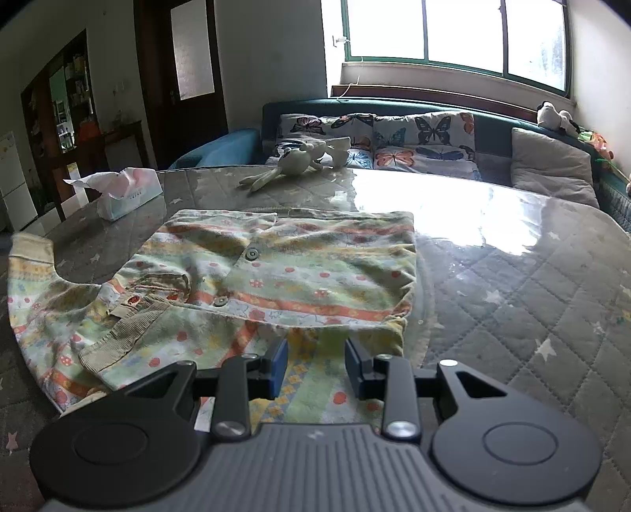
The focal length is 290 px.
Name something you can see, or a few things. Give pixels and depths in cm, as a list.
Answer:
- grey quilted cover (532, 284): 23.7 cm
- patterned shirt (276, 276): 27.4 cm

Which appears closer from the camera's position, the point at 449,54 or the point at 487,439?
the point at 487,439

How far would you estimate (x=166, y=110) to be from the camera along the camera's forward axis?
2.15 m

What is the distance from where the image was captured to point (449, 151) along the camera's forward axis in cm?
137.7

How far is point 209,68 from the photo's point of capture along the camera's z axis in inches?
77.11

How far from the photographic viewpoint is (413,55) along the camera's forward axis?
1837 mm

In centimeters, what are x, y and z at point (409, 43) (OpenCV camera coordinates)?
(78.3, -190.5, 178.7)

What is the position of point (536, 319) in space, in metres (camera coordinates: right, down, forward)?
(0.195, 0.042, 0.202)

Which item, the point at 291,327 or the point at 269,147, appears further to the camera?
the point at 269,147

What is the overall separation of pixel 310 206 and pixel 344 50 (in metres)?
2.40

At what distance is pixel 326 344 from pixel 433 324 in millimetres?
86

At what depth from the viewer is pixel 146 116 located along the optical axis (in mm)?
2010

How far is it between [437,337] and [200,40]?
2.82m

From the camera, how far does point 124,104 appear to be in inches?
77.45

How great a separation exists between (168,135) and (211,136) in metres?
0.52

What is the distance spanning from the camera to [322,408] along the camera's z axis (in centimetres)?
16.2

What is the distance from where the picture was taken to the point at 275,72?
5.288ft

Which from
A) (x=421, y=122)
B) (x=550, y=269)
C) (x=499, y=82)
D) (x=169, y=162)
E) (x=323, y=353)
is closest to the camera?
(x=323, y=353)
